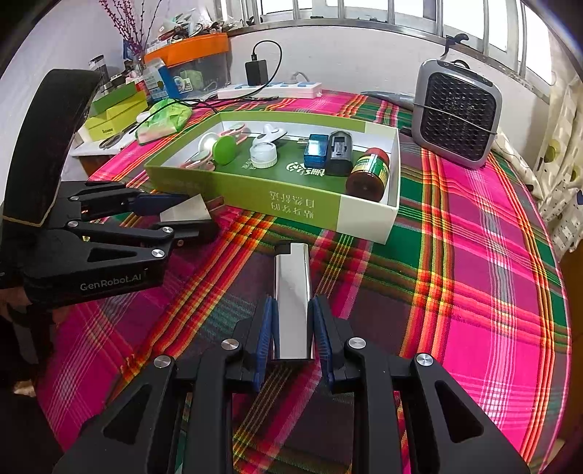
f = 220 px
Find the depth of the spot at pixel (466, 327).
It's about 10.5 cm away.
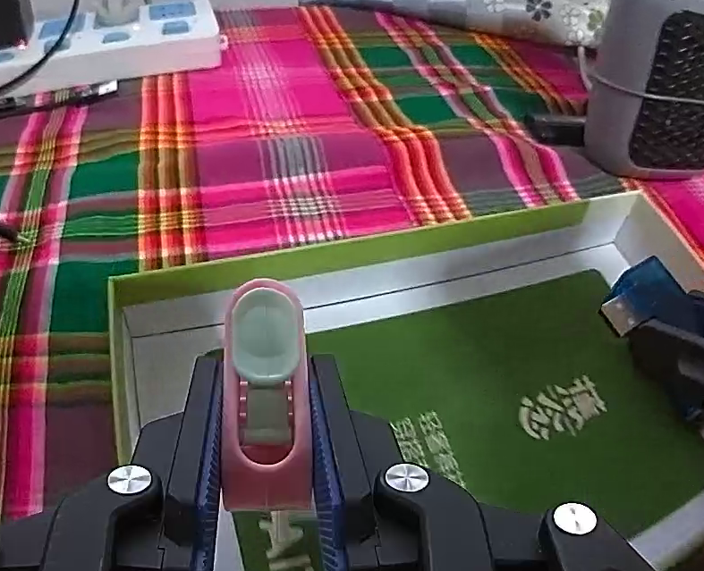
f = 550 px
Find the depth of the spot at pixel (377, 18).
It's about 42.5 cm away.
